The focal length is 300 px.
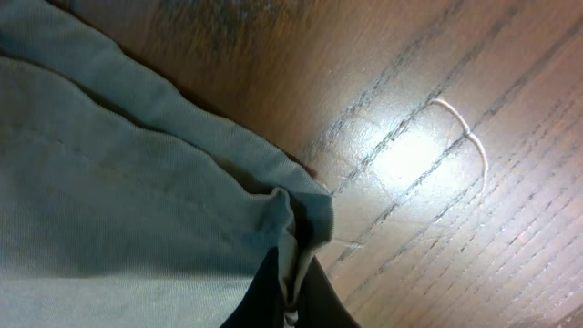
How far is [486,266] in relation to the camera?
109mm

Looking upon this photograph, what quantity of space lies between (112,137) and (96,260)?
4.1 centimetres

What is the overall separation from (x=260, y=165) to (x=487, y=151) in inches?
2.62

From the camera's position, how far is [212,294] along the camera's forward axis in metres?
0.099

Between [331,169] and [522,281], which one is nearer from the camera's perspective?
[331,169]

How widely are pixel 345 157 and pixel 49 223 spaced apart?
0.282ft

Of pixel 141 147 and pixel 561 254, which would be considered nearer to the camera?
pixel 141 147

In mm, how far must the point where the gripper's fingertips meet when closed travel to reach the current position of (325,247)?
14

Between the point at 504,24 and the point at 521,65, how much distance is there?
12 millimetres

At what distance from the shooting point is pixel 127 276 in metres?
0.093

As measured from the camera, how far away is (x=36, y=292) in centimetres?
9.4

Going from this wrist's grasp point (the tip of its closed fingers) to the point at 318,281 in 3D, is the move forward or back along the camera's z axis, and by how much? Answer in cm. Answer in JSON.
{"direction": "back", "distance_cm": 2.5}

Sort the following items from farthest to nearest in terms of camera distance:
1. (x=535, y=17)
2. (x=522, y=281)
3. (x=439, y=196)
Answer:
(x=522, y=281) > (x=439, y=196) > (x=535, y=17)

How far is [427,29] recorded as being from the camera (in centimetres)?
6.9

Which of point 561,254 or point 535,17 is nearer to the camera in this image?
point 535,17

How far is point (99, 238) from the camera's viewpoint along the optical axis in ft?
0.283

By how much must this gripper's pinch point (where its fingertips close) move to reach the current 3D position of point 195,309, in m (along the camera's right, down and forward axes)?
(-0.033, 0.017, 0.008)

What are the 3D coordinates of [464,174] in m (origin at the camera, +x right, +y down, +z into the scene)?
(0.053, 0.004, 0.089)

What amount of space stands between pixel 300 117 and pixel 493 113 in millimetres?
53

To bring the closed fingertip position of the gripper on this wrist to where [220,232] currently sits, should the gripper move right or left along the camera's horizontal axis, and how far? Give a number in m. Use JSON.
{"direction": "left", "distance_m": 0.020}

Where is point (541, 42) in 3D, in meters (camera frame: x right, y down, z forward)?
(0.063, -0.030, 0.073)

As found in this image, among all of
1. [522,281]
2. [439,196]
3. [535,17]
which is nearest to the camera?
[535,17]

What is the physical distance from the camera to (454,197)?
93 mm

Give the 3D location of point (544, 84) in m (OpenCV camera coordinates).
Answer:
(0.068, -0.021, 0.078)

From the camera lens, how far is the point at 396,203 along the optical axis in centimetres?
9.2

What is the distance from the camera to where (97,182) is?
8.0cm

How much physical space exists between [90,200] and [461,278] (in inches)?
5.04
